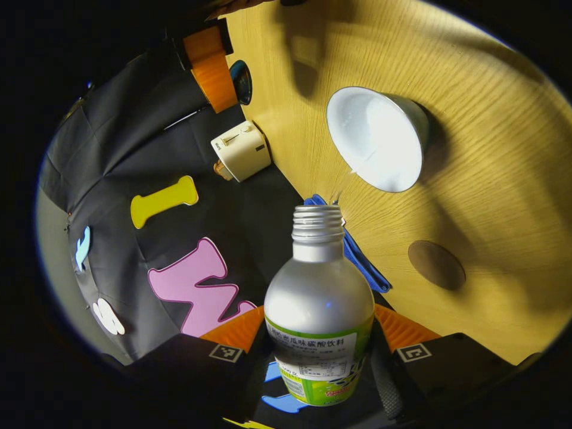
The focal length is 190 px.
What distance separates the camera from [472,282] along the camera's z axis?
0.14 metres

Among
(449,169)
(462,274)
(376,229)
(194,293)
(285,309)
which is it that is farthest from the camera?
(194,293)

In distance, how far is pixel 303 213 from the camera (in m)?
0.09

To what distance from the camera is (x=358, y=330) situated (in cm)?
7.4

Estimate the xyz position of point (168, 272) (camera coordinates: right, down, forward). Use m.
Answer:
(-0.390, 0.205, 0.508)

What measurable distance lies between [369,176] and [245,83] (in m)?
0.16

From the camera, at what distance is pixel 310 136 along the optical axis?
1.012ft

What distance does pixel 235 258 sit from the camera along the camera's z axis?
1.811 ft

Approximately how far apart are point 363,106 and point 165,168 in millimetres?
889

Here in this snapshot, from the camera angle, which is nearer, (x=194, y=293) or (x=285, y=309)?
(x=285, y=309)

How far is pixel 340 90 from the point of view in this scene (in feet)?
0.32

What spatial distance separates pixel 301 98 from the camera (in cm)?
23.5

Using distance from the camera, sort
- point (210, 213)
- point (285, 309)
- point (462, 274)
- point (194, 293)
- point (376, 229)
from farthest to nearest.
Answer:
point (210, 213), point (194, 293), point (376, 229), point (462, 274), point (285, 309)

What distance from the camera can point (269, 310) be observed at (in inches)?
3.54

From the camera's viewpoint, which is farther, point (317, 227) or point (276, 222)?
point (276, 222)

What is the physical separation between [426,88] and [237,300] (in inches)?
23.87

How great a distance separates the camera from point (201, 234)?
580 mm

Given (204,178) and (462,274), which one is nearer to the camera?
(462,274)

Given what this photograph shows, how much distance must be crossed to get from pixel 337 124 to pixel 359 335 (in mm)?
161

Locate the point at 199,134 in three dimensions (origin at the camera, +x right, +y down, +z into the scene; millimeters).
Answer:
(-400, -393, 718)

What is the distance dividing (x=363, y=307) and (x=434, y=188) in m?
0.14

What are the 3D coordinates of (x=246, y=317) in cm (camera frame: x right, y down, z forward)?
(-3.0, 7.8, 11.1)

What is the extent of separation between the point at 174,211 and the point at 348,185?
0.61m
